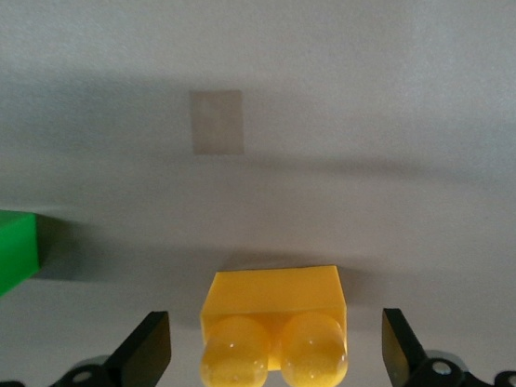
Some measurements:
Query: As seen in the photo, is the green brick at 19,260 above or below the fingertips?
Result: Above.
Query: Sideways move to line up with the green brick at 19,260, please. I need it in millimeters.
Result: 120 millimeters left.
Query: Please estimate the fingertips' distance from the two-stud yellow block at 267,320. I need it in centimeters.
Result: 0.9 centimeters.
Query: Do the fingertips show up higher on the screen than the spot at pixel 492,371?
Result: Yes.
